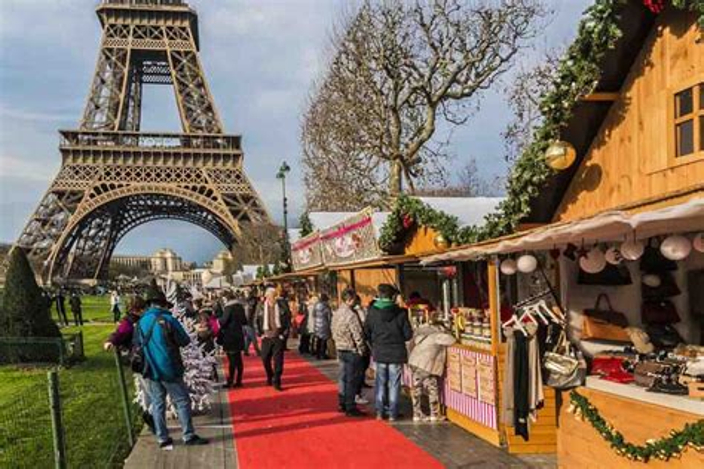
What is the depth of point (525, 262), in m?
6.750
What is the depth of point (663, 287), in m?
6.164
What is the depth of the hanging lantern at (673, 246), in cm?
514.8
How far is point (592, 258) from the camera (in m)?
6.324
